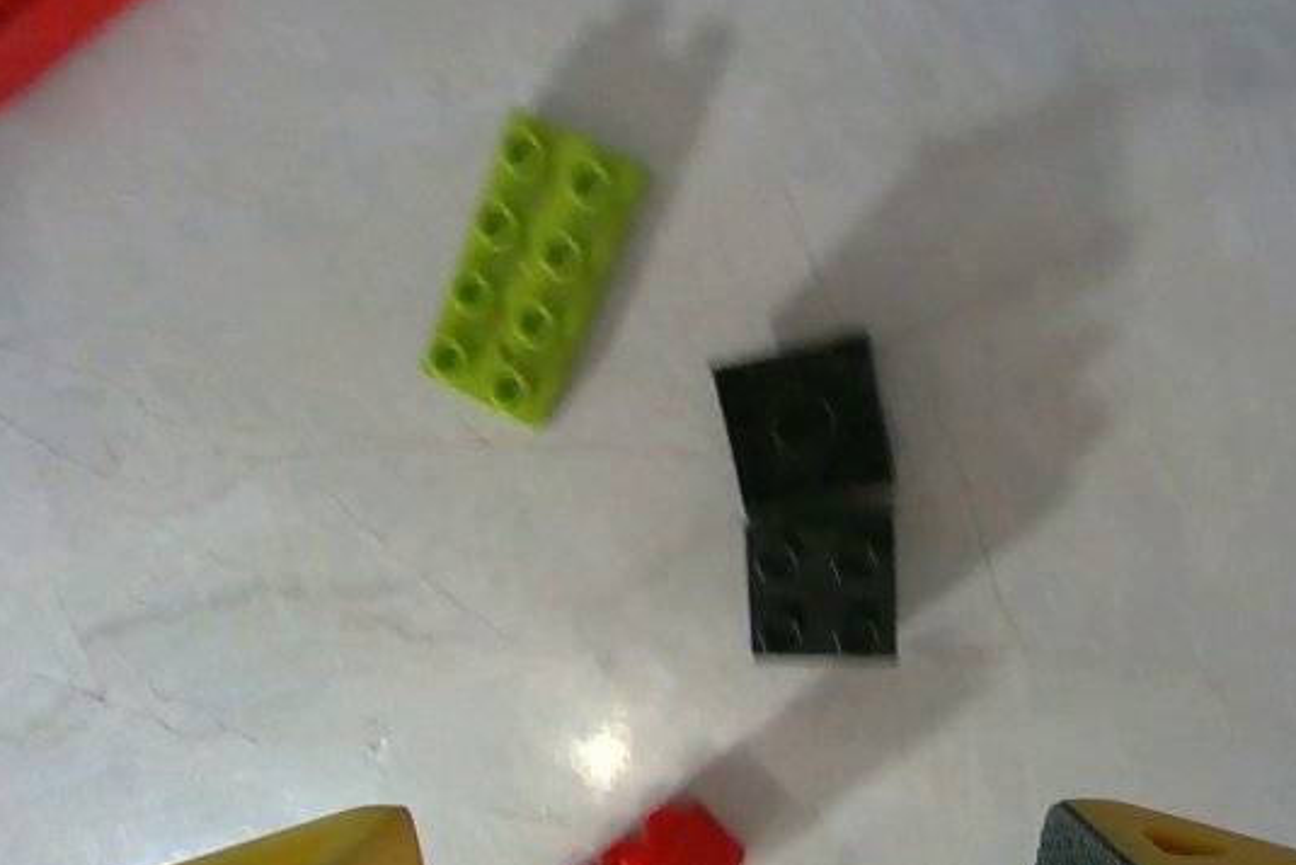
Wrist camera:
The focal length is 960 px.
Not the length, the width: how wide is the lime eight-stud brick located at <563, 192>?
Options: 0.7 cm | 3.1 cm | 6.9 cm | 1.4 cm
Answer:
3.1 cm
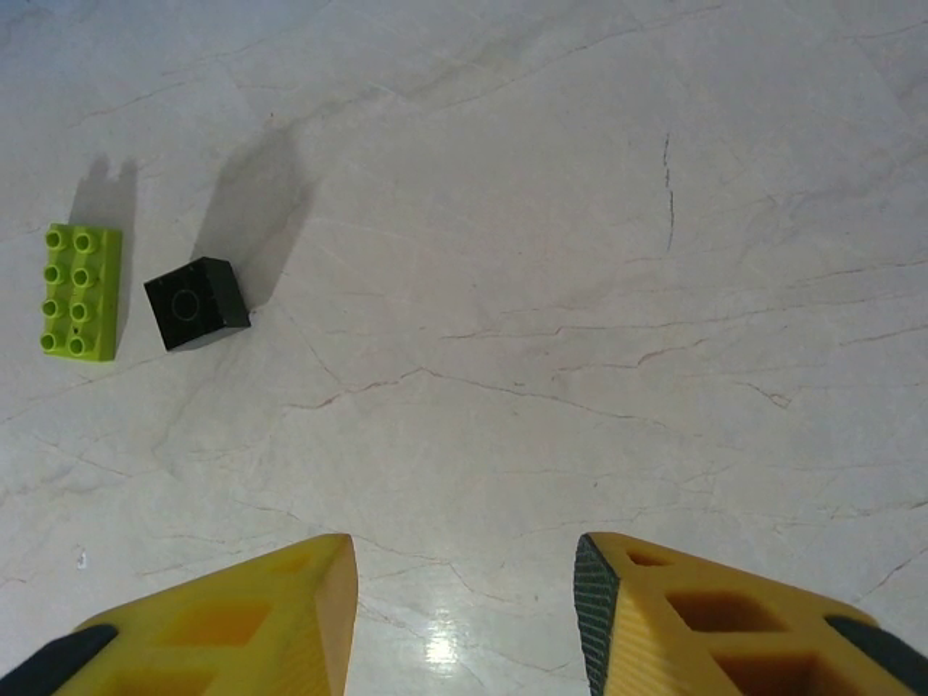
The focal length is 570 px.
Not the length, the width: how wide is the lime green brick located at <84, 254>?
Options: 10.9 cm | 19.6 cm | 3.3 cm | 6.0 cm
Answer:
3.3 cm
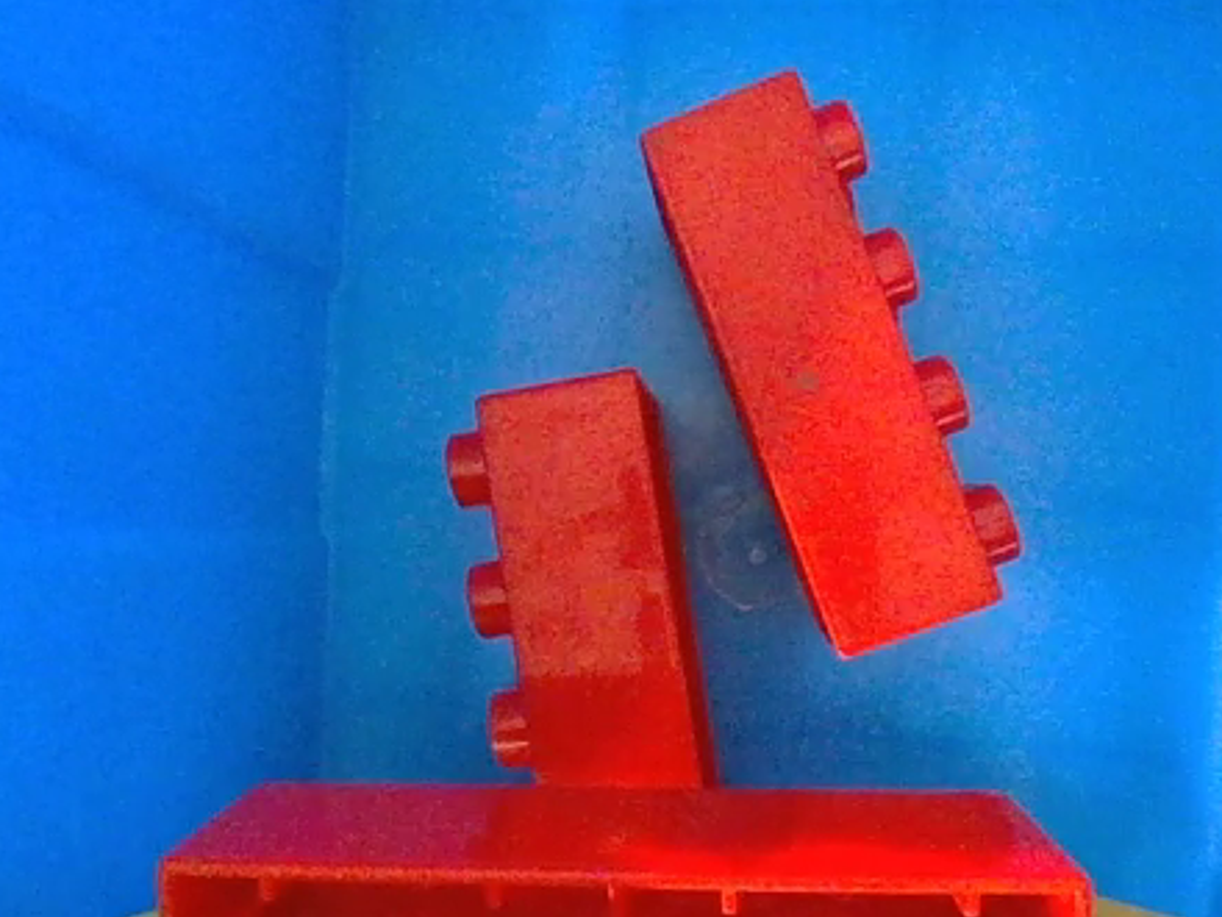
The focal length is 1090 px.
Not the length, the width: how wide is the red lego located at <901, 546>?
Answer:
1.9 cm
